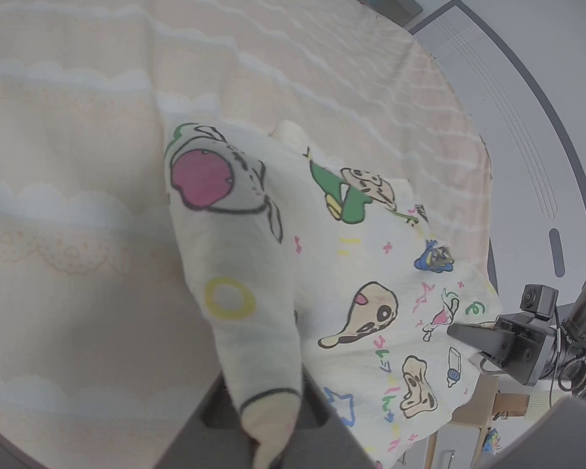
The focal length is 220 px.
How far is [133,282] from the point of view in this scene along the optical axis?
0.073 meters

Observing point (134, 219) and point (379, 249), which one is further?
point (379, 249)

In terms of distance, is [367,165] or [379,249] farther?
[367,165]

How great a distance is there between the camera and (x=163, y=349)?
0.075 m

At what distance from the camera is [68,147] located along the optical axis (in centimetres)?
6.3

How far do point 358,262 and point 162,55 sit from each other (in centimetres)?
17.4

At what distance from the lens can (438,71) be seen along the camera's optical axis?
0.526 meters

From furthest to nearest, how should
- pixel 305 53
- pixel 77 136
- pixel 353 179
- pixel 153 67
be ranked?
1. pixel 305 53
2. pixel 353 179
3. pixel 153 67
4. pixel 77 136

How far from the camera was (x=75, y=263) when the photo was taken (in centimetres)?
6.0

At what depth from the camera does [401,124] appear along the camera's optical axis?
12.82 inches

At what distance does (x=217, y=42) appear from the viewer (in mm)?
132

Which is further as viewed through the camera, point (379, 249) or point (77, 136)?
point (379, 249)

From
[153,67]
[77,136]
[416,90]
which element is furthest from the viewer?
[416,90]

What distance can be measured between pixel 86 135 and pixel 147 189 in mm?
42

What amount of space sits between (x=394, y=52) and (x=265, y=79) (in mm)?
617

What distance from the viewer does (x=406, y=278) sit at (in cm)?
13.4

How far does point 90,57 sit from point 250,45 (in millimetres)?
132

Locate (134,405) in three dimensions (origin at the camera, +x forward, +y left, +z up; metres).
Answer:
(0.061, 0.062, -0.071)

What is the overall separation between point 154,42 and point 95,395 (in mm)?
201

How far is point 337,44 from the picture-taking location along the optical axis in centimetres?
28.6

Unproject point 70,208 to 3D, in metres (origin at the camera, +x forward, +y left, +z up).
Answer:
(0.062, 0.090, 0.010)

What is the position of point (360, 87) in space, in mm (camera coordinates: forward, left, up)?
(271, -101, 205)

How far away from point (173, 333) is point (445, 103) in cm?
70.9
